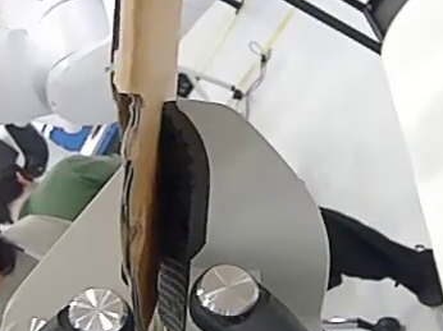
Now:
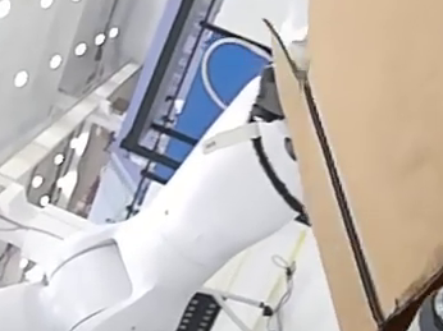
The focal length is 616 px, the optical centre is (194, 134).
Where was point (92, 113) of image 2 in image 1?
out of view
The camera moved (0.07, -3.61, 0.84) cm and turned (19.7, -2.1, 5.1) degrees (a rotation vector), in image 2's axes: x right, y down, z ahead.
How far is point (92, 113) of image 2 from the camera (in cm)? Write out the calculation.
Match in image 1: out of view, so can't triangulate
Depth ≈ 607.7 cm
